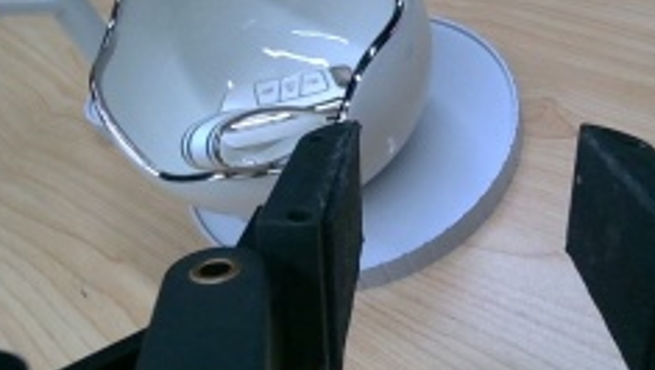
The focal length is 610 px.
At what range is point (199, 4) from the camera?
29.2cm

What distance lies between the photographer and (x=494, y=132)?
0.876 feet

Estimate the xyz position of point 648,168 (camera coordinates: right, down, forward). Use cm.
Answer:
(4.6, -0.2, 8.1)

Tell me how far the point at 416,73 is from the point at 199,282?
0.171 metres

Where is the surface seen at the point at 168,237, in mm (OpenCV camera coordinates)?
(-76, 25, 312)

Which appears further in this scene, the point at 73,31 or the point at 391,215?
the point at 73,31

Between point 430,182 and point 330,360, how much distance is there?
187 mm

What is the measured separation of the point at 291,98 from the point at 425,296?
0.351ft

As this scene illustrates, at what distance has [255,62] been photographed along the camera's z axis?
301 mm

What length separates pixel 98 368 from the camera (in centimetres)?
7.0

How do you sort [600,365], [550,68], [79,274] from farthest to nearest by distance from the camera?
[79,274]
[550,68]
[600,365]

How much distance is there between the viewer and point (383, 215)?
0.260 m

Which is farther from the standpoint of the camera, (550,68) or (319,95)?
(550,68)

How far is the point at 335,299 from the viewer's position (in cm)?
8.0

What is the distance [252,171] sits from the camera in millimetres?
214

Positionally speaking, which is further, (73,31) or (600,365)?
(73,31)

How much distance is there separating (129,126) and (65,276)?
105mm

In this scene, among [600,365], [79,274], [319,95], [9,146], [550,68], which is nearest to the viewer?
[600,365]

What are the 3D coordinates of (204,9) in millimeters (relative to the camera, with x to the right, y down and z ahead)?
(-57, -84, 295)

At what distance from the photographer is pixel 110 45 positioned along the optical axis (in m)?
0.264

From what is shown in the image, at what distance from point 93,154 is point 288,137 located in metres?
0.195

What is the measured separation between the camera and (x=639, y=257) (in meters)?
0.075
